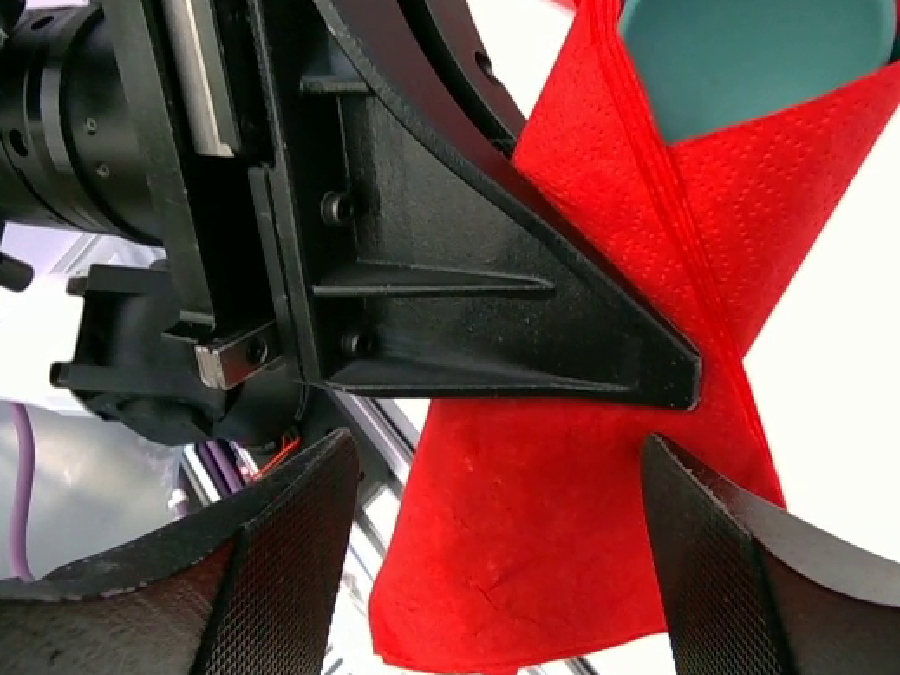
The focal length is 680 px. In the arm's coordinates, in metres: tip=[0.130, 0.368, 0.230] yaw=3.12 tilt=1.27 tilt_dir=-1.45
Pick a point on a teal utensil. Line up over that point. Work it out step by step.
Teal utensil: at (734, 37)
Going straight down, the gripper lands at: (509, 460)
Error right in the picture ≈ 0.062 m
Error up in the picture ≈ 0.049 m
Picture right, in the arm's axes = (cos(yaw), sin(yaw)) = (cos(3.12), sin(3.12)) = (-1.000, 0.022)
Picture up, in the arm's axes = (-sin(yaw), cos(yaw)) = (-0.022, -1.000)
Move = error right × picture right + error up × picture up = 0.062 × (-1.000, 0.022) + 0.049 × (-0.022, -1.000) = (-0.063, -0.048) m
New position = tip + move = (0.130, 0.368) + (-0.063, -0.048) = (0.067, 0.320) m
Distance to move = √((-0.063)² + (-0.048)²) = 0.079 m
Lined up before moving (within 0.02 m)? 0.079 ≥ 0.02, so no
